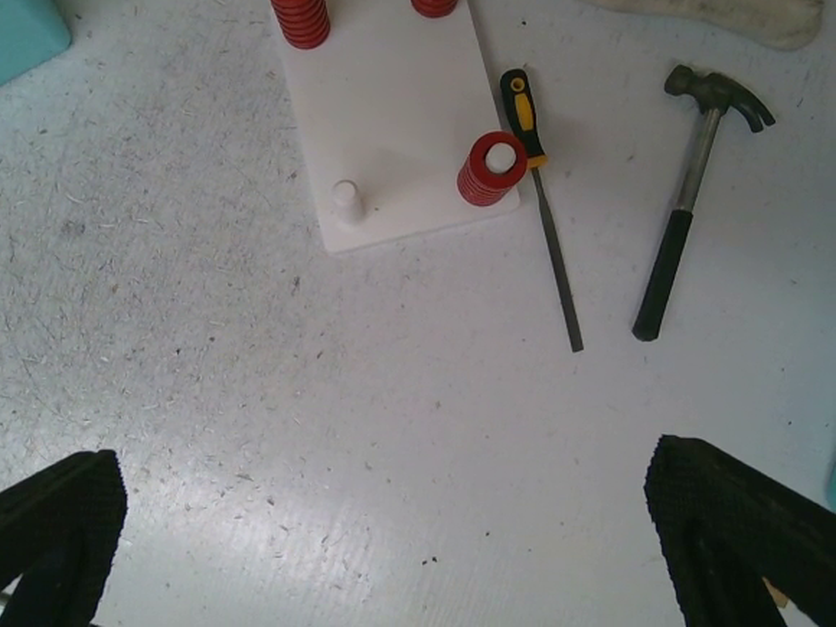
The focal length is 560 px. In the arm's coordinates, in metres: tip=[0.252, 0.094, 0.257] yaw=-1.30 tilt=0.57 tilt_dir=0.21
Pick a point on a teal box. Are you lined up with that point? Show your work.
Teal box: pixel (5, 28)
Spot straight below the gripper: (365, 375)
Gap right in the image ≈ -0.206 m
Gap up in the image ≈ 0.199 m
Image right, in the arm's axes = (cos(yaw), sin(yaw)) = (cos(-1.30), sin(-1.30)) = (0.267, -0.964)
Image up, in the arm's axes = (-sin(yaw), cos(yaw)) = (0.964, 0.267)
Move = gap right × image right + gap up × image up = -0.206 × (0.267, -0.964) + 0.199 × (0.964, 0.267) = (0.137, 0.252) m
Target = tip + move = (0.252, 0.094) + (0.137, 0.252) = (0.389, 0.346) m
Distance to move = √(0.137² + 0.252²) = 0.287 m
Lined up (within 0.02 m)? 0.287 ≥ 0.02, so no
